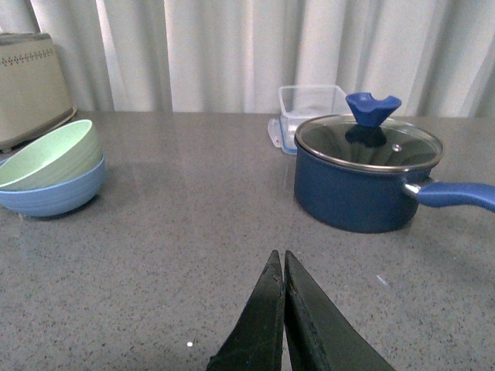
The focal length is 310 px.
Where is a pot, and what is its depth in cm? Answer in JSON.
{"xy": [344, 188], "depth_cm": 33.0}
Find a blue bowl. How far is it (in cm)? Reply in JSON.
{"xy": [59, 199], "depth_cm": 35.1}
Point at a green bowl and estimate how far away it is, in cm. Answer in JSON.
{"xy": [69, 151], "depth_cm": 33.9}
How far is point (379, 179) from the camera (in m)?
0.31
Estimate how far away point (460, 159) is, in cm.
53.3
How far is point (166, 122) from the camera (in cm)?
70.4
